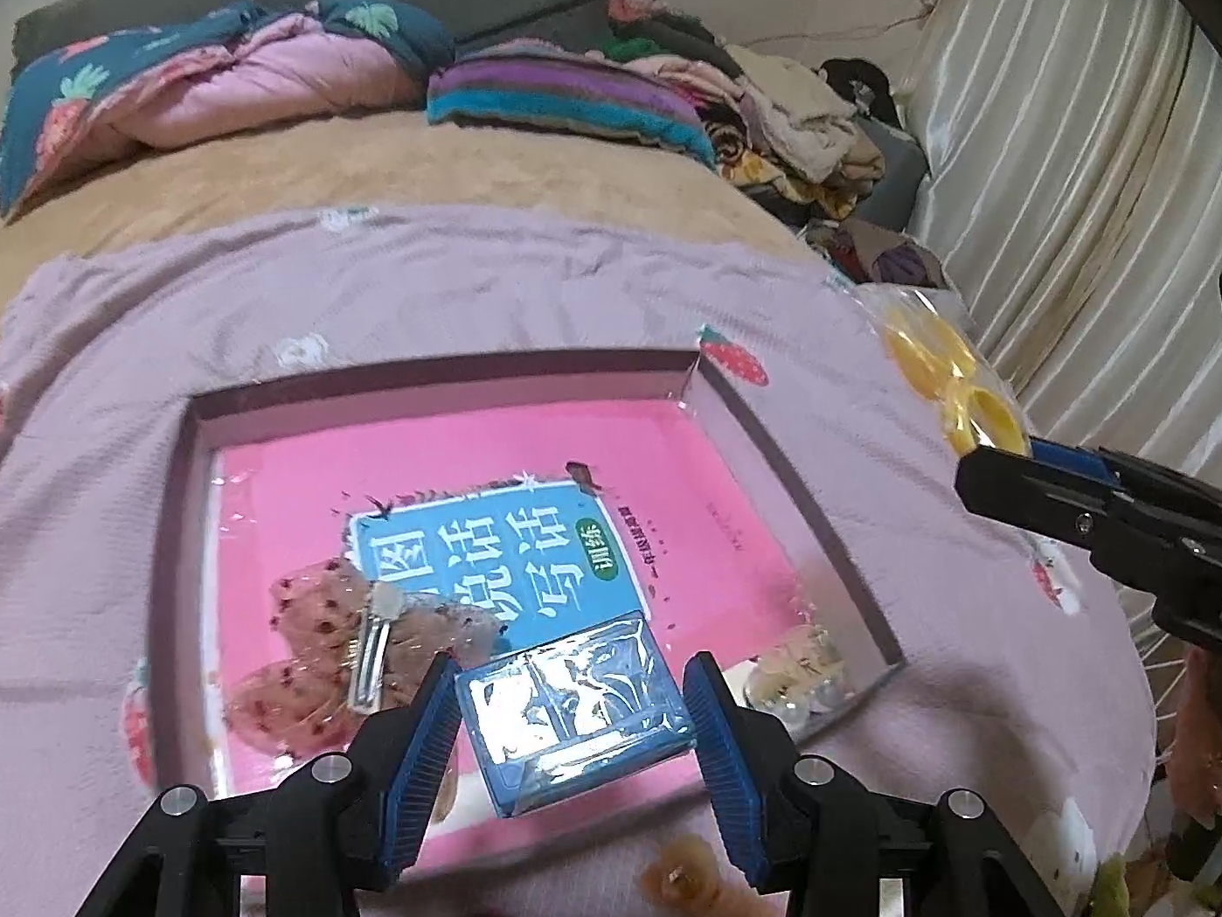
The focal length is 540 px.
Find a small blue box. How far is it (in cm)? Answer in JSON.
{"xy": [575, 710], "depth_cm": 9.8}
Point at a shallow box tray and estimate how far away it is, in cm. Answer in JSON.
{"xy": [781, 468], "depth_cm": 28.4}
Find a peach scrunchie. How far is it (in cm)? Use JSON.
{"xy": [703, 885], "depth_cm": 15.8}
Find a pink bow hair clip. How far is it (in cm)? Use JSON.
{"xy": [334, 653], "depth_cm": 17.2}
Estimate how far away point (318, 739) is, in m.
0.164
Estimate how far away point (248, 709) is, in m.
0.165
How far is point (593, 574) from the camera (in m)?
0.249
